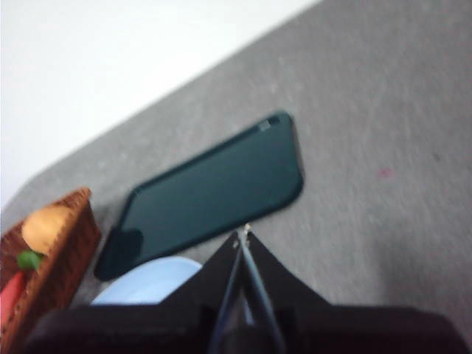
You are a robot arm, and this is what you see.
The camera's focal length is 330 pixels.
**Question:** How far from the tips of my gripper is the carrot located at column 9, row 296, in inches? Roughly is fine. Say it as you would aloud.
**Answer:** fifteen inches

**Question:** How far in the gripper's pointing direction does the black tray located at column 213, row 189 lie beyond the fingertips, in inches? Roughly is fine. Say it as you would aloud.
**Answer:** nine inches

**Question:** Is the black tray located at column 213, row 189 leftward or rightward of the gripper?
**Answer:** left

